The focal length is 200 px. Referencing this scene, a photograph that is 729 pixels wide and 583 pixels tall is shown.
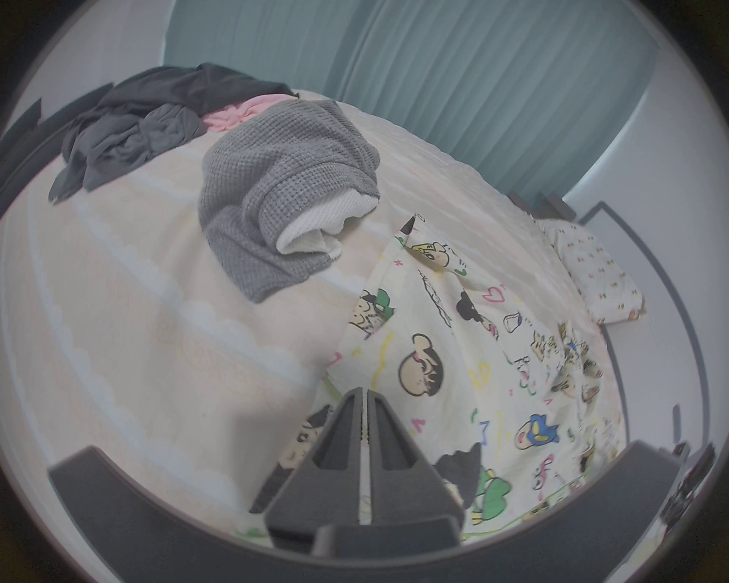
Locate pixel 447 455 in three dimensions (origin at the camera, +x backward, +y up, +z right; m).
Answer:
(-0.091, -0.098, 0.050)

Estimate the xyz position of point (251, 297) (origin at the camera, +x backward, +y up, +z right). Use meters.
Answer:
(-0.113, -0.004, -0.070)

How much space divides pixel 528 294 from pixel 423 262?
24.0 centimetres

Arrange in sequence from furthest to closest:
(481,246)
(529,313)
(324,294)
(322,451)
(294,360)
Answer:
(481,246)
(529,313)
(324,294)
(294,360)
(322,451)

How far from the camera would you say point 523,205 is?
42.57 inches

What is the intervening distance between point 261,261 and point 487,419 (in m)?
0.195

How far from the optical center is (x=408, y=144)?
0.554 metres

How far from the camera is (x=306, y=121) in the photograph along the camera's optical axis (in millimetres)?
107

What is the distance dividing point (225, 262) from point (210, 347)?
5.6 centimetres

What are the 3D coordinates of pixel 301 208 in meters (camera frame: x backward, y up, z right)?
(-0.101, 0.046, -0.034)

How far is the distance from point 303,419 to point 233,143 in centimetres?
16.8

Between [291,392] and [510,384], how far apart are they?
178mm

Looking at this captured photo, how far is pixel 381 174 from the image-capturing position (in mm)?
293

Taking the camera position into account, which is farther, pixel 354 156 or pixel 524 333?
pixel 524 333

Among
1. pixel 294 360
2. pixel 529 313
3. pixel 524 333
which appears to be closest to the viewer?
pixel 294 360

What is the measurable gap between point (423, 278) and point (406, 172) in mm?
283

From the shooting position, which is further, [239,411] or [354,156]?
[354,156]

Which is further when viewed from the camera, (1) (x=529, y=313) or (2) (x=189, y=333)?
(1) (x=529, y=313)

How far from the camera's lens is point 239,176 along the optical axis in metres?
0.098

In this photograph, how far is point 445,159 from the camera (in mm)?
684

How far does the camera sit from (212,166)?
95 mm

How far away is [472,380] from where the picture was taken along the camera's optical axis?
0.127 meters

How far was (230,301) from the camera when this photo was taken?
10.9cm
